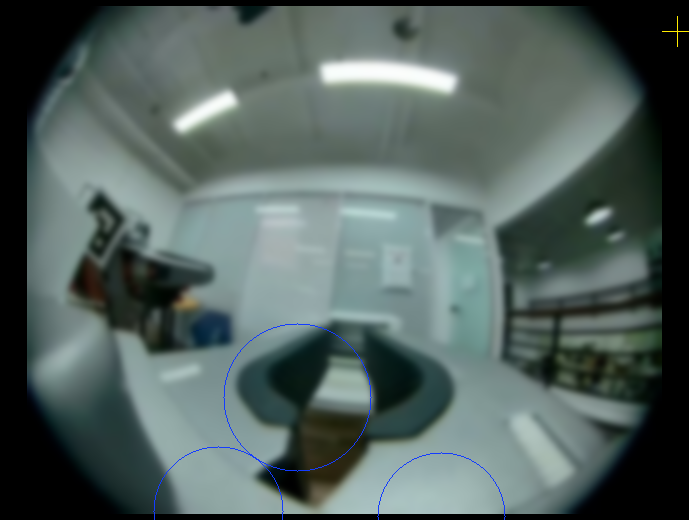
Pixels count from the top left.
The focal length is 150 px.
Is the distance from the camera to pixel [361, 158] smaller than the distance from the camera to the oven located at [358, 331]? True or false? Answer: False.
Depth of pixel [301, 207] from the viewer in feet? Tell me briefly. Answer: Looks like 5.8ft.
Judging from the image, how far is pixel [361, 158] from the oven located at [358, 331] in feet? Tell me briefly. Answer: It comes to 7.0ft.
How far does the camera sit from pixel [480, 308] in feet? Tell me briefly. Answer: Pixel [480, 308] sits about 4.9ft away.
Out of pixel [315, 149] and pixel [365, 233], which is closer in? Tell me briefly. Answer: Pixel [365, 233] is in front.
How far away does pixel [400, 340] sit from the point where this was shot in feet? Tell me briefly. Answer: Roughly 0.3ft.
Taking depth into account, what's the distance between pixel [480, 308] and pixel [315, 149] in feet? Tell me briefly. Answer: Around 10.7ft.
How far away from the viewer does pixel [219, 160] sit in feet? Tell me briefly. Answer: About 7.2ft from the camera.
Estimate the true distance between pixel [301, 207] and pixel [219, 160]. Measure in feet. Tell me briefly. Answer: Just about 8.0ft.
